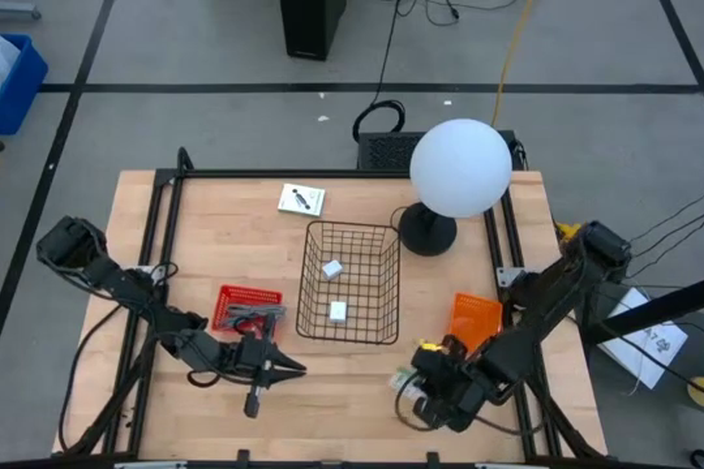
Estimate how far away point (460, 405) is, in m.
0.627
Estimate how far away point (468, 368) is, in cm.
66.5
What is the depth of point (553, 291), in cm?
63.2
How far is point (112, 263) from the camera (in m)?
0.673
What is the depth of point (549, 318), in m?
0.629
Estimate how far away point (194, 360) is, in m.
0.662
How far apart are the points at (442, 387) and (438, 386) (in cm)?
0.9
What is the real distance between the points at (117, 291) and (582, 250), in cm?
74.4
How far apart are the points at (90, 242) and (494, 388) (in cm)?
70.4
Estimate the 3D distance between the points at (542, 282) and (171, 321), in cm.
71.9
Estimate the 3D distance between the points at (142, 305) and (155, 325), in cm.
4.4
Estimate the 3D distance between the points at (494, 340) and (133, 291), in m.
0.597
